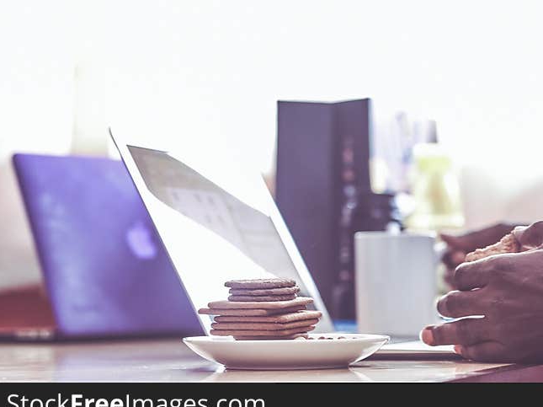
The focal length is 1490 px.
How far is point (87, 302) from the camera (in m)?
1.589
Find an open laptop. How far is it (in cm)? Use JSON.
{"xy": [222, 226], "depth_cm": 133.9}
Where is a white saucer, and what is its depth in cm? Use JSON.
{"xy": [287, 351], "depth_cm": 110.7}
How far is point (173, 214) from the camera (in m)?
1.281
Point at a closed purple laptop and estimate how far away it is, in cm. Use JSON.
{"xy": [100, 250], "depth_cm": 161.8}
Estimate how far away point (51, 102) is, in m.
2.839
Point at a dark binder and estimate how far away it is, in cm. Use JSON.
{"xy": [322, 183], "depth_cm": 173.8}
